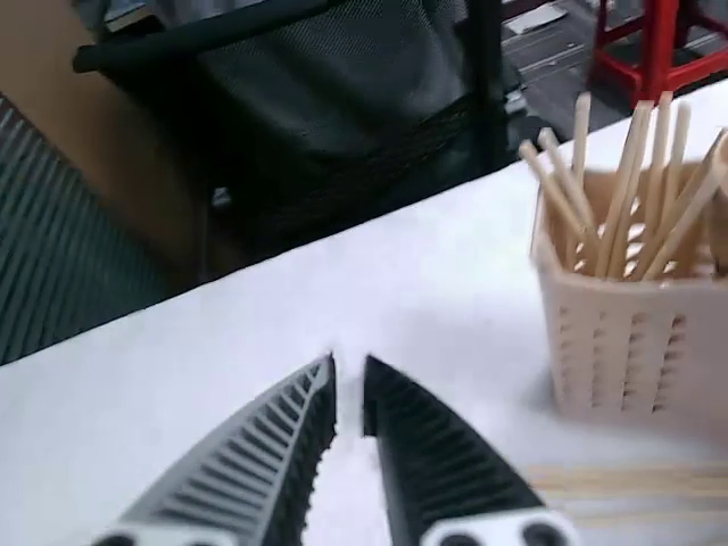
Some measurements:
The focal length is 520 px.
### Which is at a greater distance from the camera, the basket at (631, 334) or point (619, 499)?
Point (619, 499).

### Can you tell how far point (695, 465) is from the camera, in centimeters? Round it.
28 cm.

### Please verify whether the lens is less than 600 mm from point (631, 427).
Yes.

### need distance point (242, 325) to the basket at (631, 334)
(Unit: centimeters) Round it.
28 cm.

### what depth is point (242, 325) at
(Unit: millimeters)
416 mm.

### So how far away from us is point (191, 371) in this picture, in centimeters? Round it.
41 cm.

